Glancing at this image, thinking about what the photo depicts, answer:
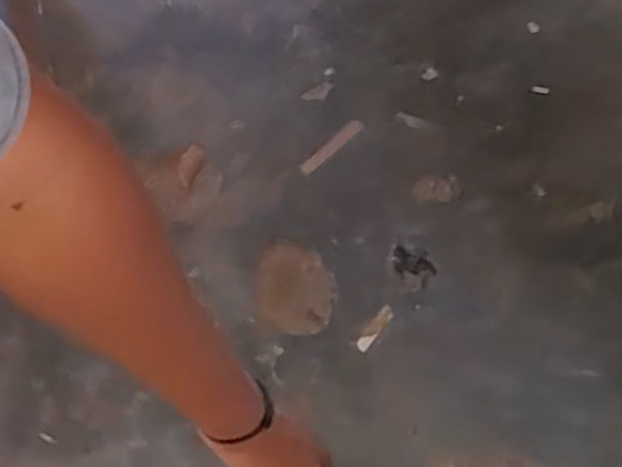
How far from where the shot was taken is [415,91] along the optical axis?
146.3 cm

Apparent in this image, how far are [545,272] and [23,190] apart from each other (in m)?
1.137

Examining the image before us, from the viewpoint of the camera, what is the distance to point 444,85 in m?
1.483

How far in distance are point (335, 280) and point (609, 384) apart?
0.440m

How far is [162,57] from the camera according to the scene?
144.5 centimetres

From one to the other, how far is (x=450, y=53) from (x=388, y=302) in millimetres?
568

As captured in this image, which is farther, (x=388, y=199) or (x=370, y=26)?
(x=370, y=26)

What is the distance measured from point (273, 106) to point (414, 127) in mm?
261

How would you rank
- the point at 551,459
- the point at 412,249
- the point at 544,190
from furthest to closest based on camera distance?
1. the point at 544,190
2. the point at 412,249
3. the point at 551,459

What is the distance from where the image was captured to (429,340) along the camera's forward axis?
1.225 metres

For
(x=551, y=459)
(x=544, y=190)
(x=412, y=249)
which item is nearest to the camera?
(x=551, y=459)

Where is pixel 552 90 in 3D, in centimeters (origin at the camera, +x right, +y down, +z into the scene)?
(45.7, -27.3, 153.8)

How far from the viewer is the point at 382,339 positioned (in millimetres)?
1198

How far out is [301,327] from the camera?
1187mm

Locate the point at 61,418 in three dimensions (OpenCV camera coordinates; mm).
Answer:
(-352, 261, 1039)

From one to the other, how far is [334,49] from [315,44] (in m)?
0.037

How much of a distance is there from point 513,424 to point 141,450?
54.7cm

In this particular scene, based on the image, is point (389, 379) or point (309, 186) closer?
point (389, 379)

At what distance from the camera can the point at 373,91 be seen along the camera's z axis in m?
1.453

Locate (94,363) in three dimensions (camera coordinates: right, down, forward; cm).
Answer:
(-31.5, 18.9, 107.9)

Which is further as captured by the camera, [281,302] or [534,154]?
[534,154]

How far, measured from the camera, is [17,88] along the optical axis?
0.882 ft

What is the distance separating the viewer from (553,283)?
1.307 meters
